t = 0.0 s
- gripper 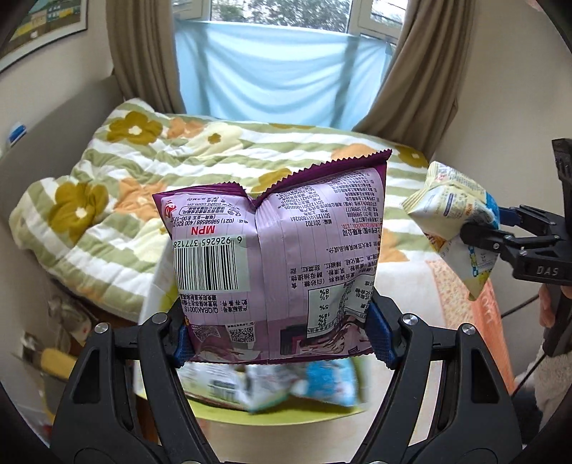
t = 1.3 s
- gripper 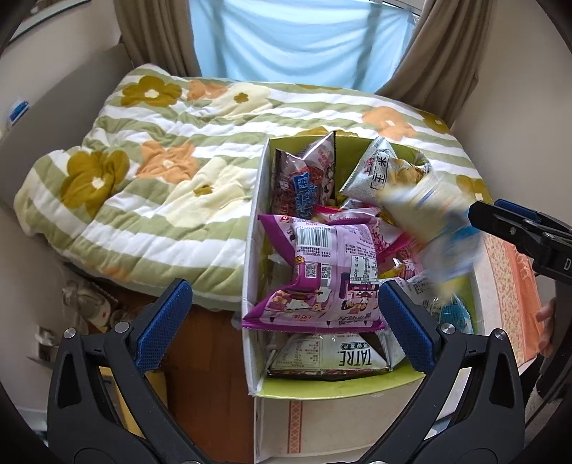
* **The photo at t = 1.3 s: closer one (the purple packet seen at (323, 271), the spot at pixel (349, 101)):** purple packet seen at (323, 271)
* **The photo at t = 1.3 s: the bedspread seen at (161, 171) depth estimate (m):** 0.691
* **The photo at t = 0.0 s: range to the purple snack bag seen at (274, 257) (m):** 0.079
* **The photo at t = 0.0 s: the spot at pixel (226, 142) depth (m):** 1.041
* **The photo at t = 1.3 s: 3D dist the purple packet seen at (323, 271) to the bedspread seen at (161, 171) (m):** 0.734
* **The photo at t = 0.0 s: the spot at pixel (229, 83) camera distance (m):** 1.184
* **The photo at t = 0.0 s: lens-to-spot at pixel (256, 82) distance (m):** 1.191
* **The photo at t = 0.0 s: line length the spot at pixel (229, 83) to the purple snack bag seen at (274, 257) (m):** 1.461
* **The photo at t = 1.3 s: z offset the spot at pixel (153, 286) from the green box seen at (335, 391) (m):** 0.370
